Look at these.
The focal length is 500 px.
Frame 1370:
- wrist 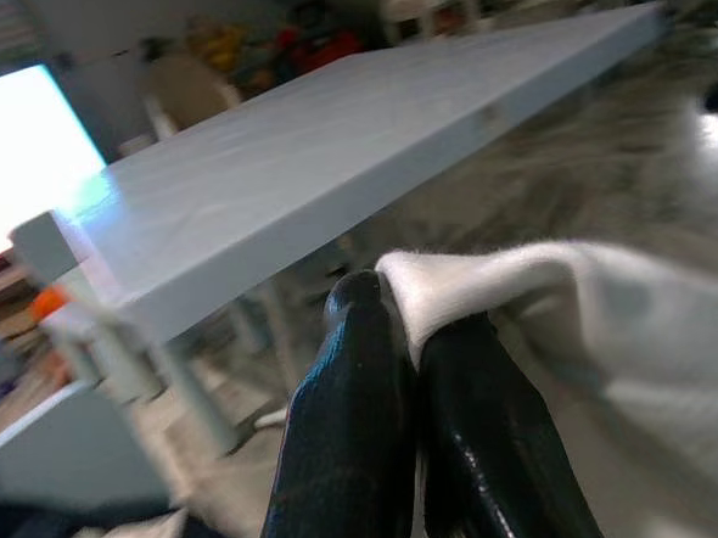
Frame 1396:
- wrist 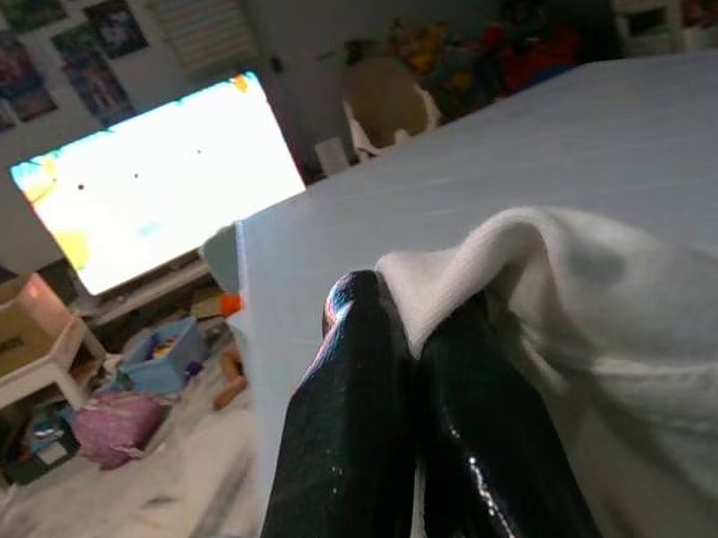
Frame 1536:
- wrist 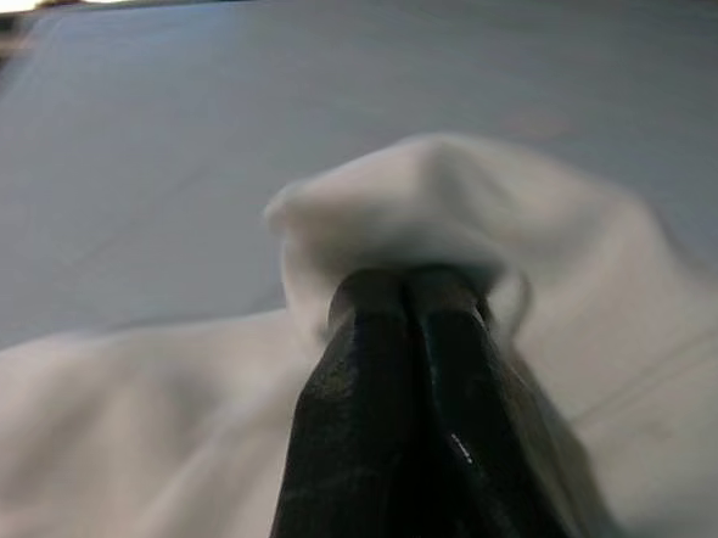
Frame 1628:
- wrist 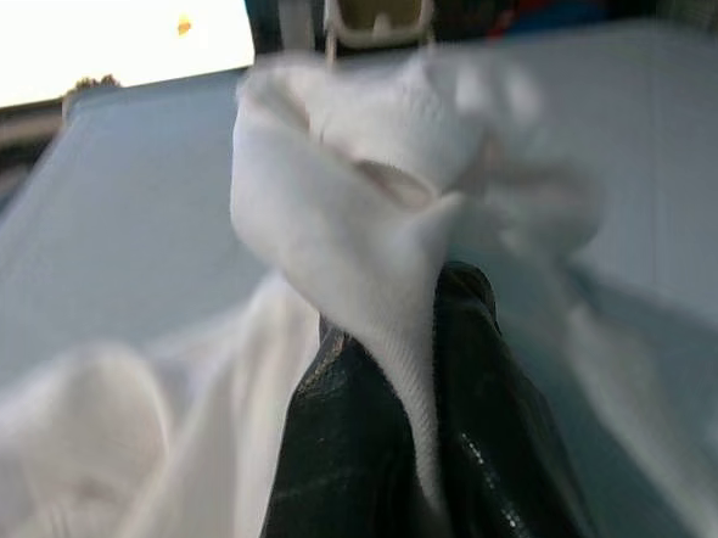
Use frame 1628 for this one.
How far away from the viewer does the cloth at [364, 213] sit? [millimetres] ~78 mm.
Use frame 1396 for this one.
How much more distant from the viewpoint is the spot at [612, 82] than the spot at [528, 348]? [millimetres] ~744 mm.
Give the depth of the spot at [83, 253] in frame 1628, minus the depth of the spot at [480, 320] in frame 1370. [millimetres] 242 mm.
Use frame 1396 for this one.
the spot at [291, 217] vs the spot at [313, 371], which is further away The spot at [291, 217].
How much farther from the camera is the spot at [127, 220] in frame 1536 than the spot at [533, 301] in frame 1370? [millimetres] 179 mm.
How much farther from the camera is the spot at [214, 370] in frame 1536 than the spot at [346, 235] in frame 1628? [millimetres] 41 mm.
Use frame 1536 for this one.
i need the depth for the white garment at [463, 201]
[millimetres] ~92 mm.
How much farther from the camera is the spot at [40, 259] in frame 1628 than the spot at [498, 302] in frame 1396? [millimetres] 233 mm.
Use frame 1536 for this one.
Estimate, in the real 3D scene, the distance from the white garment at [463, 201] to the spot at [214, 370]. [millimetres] ~67 mm.
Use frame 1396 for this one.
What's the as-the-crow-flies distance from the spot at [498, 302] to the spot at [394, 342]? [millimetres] ~20 mm.
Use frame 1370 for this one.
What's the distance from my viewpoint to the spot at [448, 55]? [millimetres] ~917 mm.
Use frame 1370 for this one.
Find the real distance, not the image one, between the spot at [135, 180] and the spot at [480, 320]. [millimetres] ~782 mm.
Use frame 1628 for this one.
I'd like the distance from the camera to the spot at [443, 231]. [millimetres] ~78 mm.
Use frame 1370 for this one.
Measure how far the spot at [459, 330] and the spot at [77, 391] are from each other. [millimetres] ~487 mm.
